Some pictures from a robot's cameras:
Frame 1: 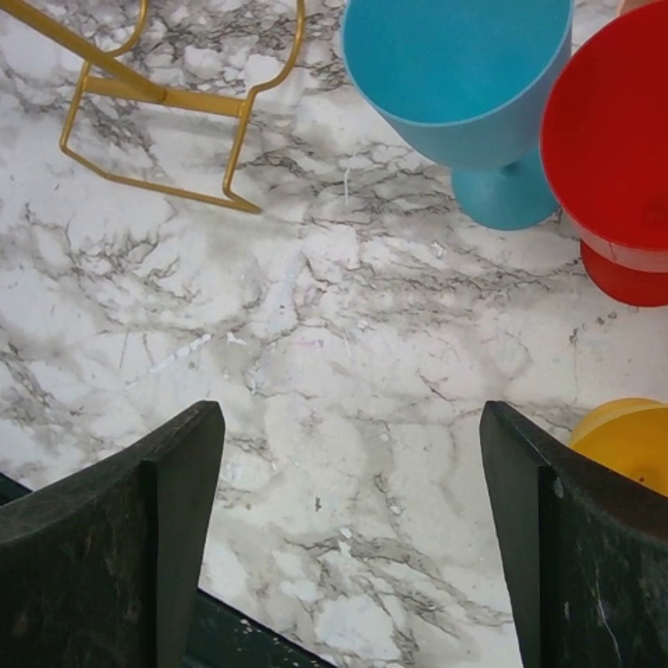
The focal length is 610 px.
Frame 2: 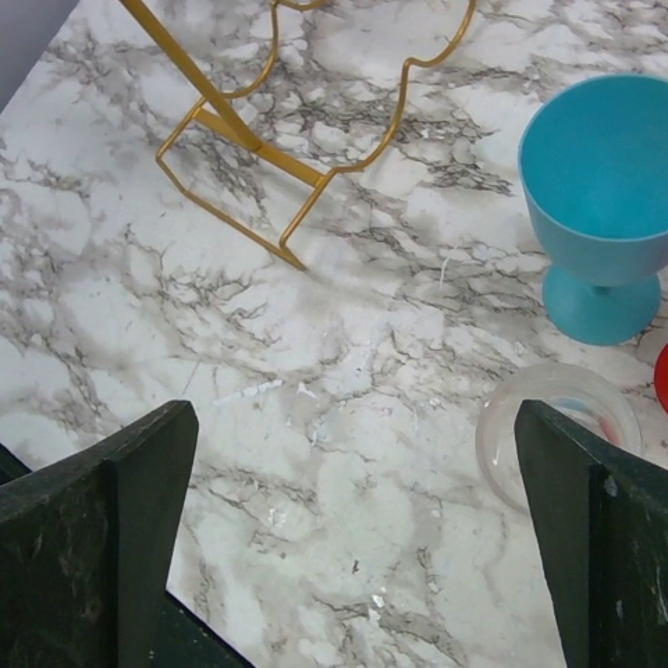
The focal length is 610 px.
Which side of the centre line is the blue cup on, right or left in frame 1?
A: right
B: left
A
